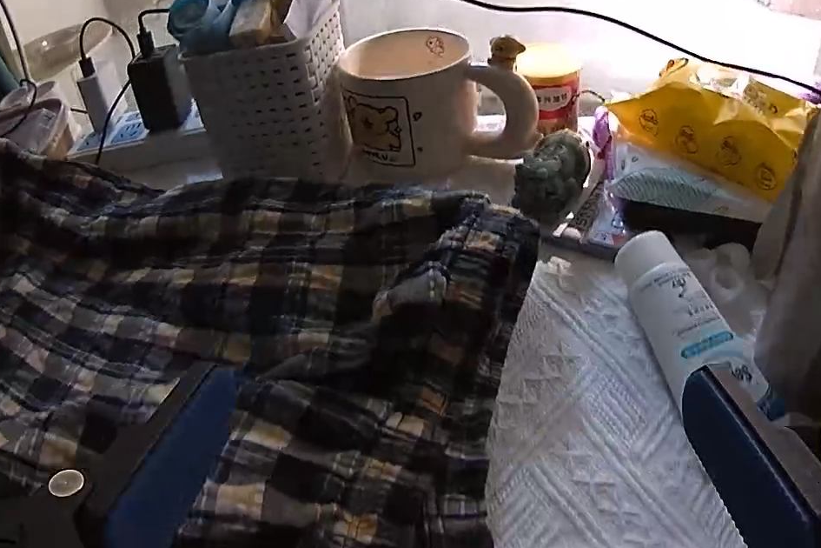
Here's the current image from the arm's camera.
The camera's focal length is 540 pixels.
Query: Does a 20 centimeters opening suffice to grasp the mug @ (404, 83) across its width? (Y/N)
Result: Y
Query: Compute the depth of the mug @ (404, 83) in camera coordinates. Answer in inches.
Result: Roughly 13.0 inches from the viewpoint.
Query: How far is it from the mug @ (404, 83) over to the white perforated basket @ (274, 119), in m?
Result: roughly 0.092 meters
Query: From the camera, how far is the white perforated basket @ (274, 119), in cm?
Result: The camera is 34.0 centimeters from the white perforated basket @ (274, 119).
